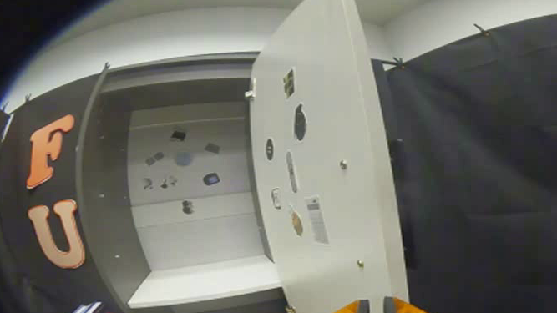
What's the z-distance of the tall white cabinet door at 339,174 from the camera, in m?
0.206m

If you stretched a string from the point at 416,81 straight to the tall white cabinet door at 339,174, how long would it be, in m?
1.067m

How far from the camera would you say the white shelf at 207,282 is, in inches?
23.0in

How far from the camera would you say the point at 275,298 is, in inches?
32.7in

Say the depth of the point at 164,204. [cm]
76.9cm

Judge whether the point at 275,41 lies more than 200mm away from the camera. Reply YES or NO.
YES

